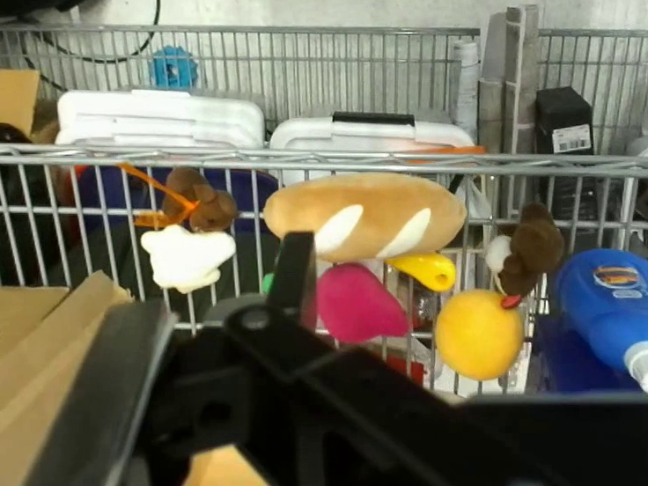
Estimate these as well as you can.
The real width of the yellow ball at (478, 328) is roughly 63 millimeters.
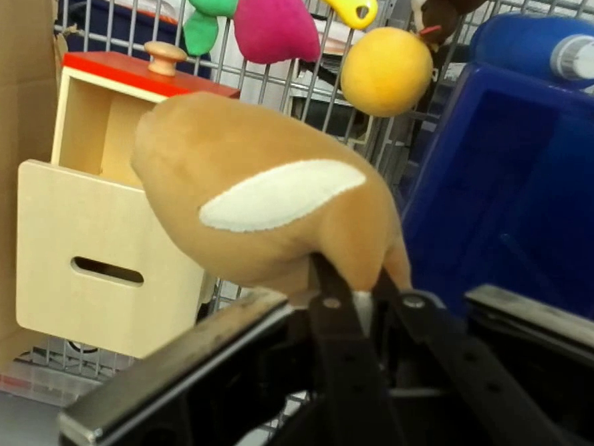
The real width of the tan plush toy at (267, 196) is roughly 58 millimeters.
